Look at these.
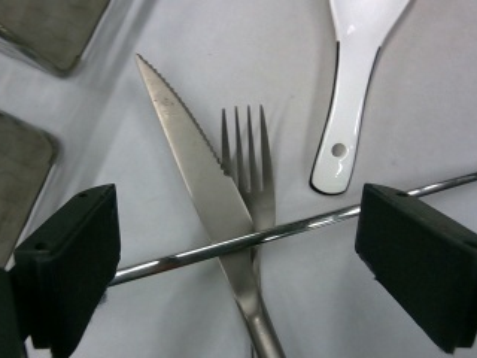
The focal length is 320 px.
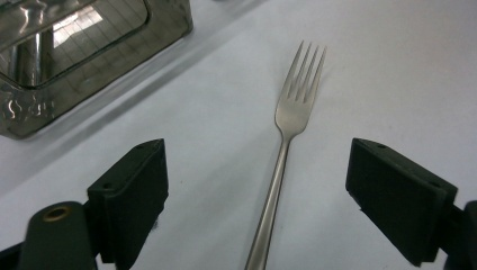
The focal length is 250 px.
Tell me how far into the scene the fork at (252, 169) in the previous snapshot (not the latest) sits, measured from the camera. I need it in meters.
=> Around 0.158 m
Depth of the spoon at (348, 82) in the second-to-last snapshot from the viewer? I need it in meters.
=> Around 0.153 m
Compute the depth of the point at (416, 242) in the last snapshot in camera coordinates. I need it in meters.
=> Around 0.068 m
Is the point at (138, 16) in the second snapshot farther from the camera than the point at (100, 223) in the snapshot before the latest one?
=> Yes
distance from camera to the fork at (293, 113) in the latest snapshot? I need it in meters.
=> Around 0.174 m
